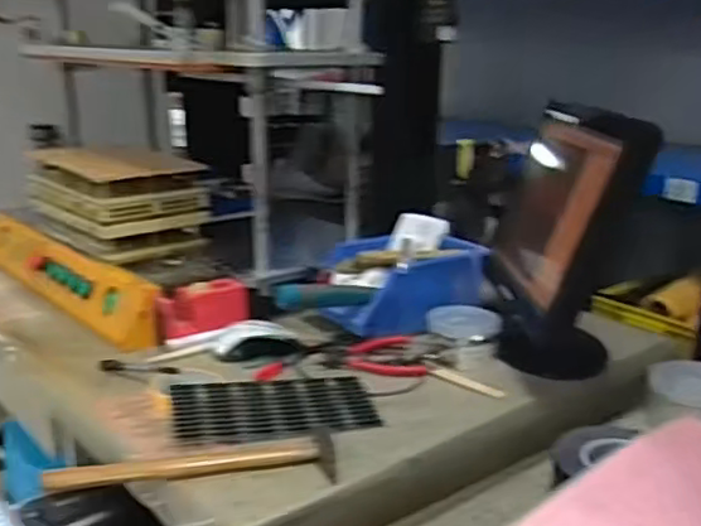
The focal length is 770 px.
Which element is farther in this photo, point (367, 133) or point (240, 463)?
point (367, 133)

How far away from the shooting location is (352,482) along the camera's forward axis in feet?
2.48

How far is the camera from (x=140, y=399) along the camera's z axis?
90.5cm

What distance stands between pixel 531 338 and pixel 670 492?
0.32m

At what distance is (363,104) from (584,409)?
590 millimetres

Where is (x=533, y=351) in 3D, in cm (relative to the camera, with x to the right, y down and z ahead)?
(23.2, 11.5, 97.9)

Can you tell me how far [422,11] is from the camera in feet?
3.96

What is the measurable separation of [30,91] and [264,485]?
1460 mm

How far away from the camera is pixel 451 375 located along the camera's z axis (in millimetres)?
981

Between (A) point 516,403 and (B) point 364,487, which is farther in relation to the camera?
(A) point 516,403

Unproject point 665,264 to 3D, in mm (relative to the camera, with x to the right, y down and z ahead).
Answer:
(751, 10, 1868)

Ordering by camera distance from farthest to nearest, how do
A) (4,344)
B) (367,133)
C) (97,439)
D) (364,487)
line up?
1. (367,133)
2. (4,344)
3. (97,439)
4. (364,487)

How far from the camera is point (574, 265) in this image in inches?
36.91

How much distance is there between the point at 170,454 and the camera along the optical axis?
0.80 meters

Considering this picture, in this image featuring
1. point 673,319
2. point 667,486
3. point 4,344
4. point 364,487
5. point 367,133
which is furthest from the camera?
point 673,319

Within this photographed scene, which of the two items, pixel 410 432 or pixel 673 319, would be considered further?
pixel 673 319

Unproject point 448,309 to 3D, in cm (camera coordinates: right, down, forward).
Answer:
(13.5, 6.8, 107.2)

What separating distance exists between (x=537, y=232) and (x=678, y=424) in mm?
479

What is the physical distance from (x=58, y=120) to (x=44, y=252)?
0.73m

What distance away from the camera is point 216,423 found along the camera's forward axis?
85.5 cm

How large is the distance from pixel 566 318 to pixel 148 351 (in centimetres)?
56.0

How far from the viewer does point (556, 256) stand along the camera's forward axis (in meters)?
0.96

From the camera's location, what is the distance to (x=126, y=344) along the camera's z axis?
1081mm
